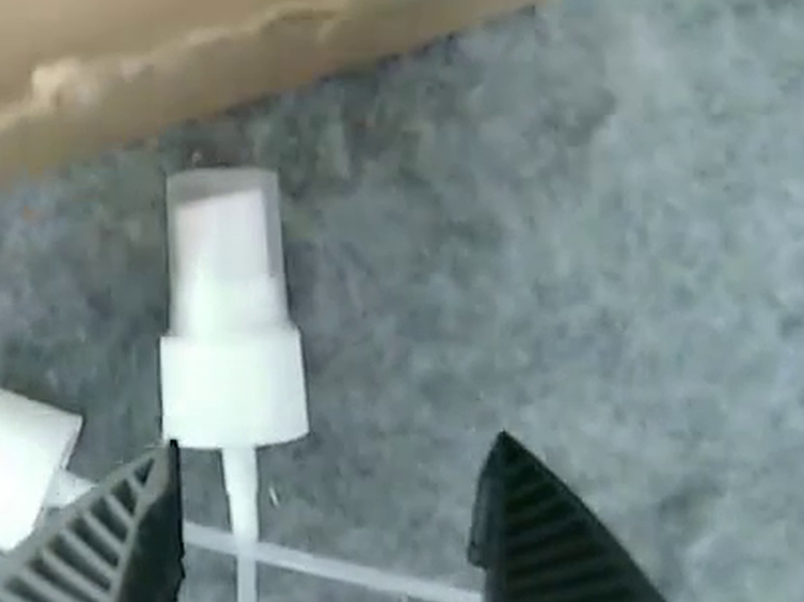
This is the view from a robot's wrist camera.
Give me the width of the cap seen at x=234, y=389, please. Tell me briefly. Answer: Roughly 18 mm.
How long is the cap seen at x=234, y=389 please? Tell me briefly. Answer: 43 mm end to end.
